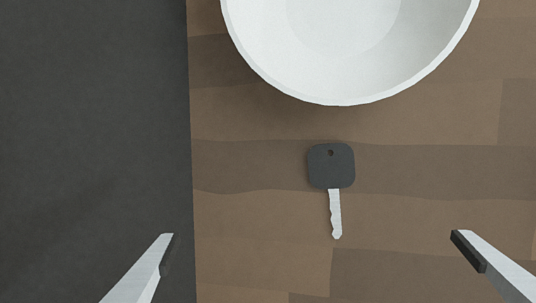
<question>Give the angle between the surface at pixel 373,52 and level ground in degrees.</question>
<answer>36</answer>
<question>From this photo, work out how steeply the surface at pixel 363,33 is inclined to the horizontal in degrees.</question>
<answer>2</answer>
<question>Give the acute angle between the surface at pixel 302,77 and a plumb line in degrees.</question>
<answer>33</answer>
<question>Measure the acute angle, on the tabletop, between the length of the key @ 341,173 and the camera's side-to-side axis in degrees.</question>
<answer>84</answer>
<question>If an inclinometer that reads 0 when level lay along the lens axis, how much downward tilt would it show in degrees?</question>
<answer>77</answer>
